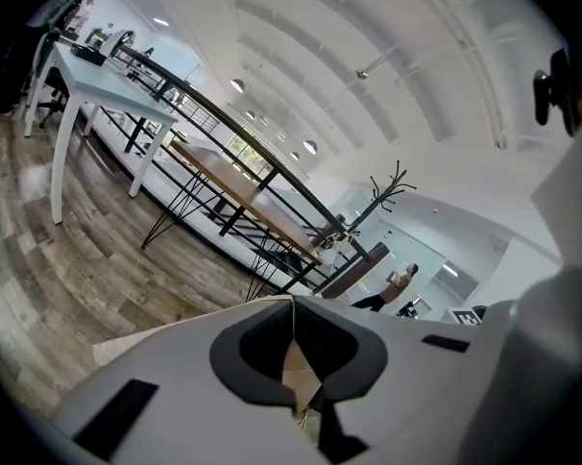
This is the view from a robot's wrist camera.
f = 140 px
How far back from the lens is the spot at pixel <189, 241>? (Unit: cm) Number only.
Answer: 112.0
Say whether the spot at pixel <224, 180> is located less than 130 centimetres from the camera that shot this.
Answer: yes
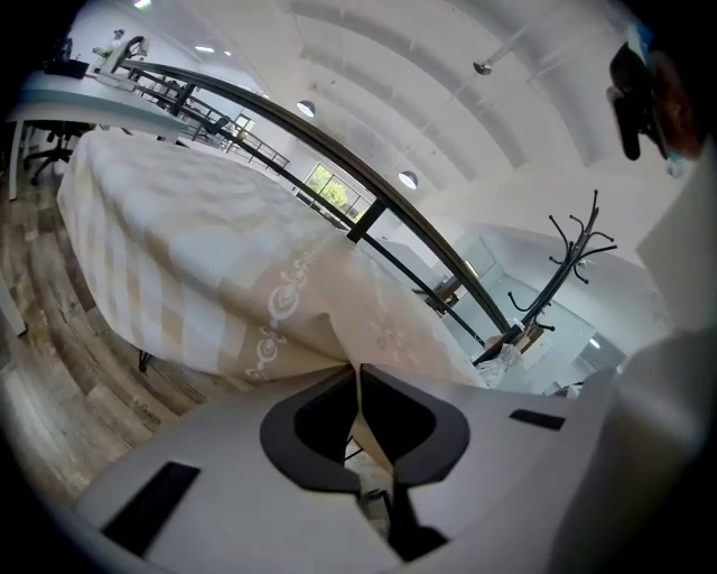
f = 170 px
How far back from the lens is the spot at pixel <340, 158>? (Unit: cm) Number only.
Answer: 48.1
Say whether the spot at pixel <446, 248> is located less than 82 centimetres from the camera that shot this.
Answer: yes
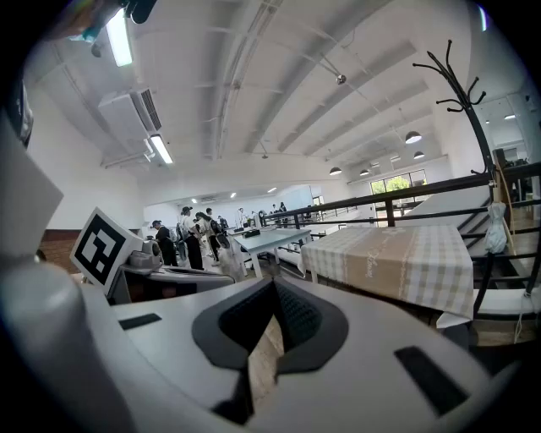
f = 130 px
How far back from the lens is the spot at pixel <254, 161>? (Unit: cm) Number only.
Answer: 430.7
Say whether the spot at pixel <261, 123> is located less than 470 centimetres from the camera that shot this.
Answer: yes
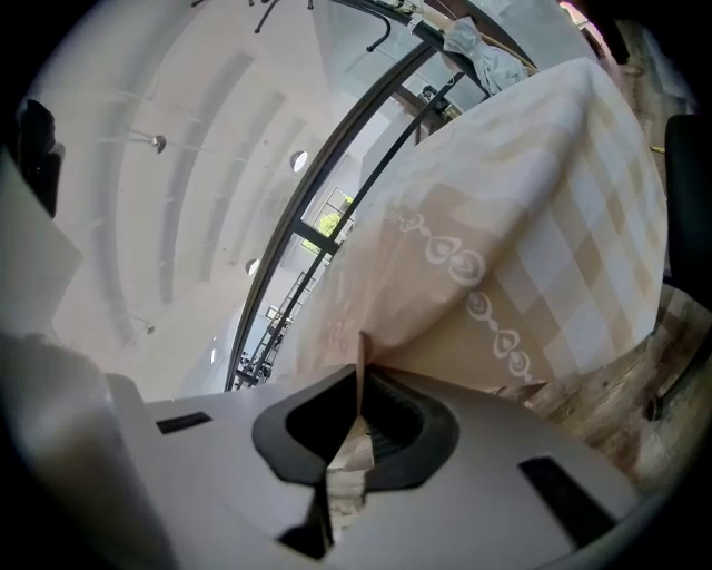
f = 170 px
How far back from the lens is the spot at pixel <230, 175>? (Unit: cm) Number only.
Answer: 269.5
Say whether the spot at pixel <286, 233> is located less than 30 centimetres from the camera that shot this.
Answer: no
